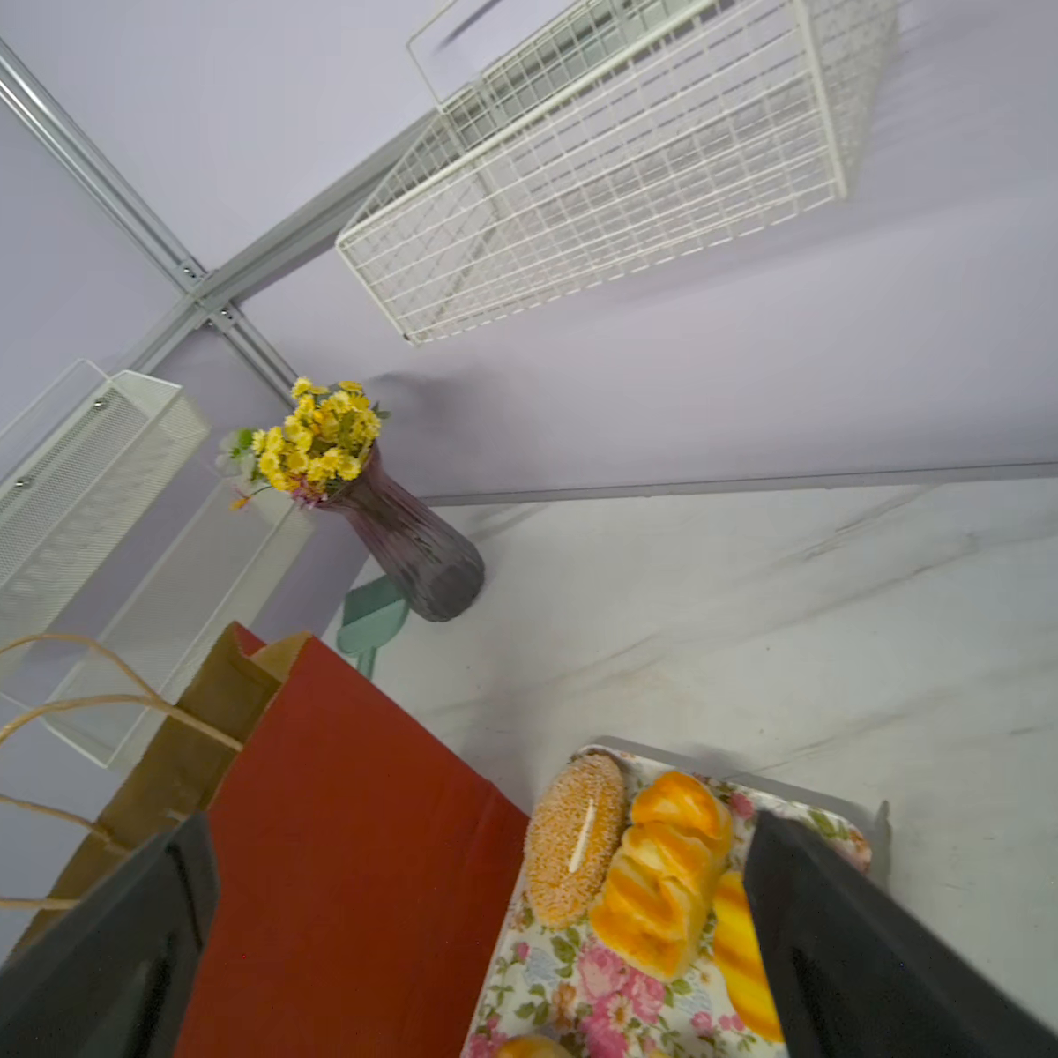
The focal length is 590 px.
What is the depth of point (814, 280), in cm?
43.4
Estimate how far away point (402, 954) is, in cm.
40.0
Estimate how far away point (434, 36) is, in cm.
42.2
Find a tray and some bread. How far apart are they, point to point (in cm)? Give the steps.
Tray: at (562, 989), depth ≈ 40.3 cm
Bread: at (579, 809), depth ≈ 42.3 cm
Gap across the image ≈ 10.6 cm
Depth gap = 42.3 - 40.3 = 2.0 cm
Distance = sqrt(gap across the image^2 + depth gap^2) = sqrt(10.6^2 + 2.0^2) = 10.8 cm
